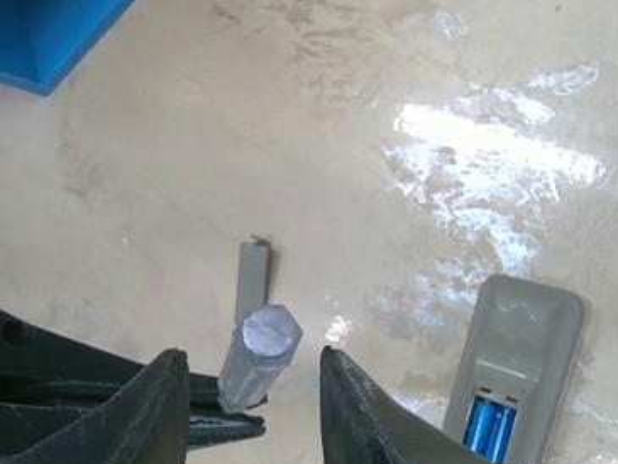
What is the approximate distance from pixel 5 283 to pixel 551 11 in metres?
0.504

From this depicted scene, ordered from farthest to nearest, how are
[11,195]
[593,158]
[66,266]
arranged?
[11,195] → [66,266] → [593,158]

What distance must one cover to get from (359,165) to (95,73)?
27.7 cm

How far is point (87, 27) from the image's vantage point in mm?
552

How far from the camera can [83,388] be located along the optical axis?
0.614 feet

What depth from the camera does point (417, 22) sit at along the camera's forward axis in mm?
391

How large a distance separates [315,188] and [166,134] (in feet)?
0.479

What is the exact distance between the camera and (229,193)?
1.501ft

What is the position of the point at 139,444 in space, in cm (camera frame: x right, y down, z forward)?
(-2.3, 2.9, 8.7)

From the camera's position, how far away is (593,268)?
0.323 metres

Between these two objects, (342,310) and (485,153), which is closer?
(485,153)

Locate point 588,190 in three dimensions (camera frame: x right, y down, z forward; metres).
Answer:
(0.132, -0.019, 0.329)

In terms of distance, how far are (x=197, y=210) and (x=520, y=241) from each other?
227 millimetres

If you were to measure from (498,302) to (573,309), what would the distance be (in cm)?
3.3

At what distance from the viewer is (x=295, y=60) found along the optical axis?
0.438m

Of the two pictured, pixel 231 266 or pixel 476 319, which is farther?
pixel 231 266

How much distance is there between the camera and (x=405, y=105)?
0.390 metres

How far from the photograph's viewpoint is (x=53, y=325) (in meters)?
0.556

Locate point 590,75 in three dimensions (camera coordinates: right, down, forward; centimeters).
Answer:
(13.4, -7.5, 33.5)

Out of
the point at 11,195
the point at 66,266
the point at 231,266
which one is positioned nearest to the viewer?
the point at 231,266

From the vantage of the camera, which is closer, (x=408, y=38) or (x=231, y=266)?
(x=408, y=38)

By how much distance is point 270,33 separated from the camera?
17.83 inches

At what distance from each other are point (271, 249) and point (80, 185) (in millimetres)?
215
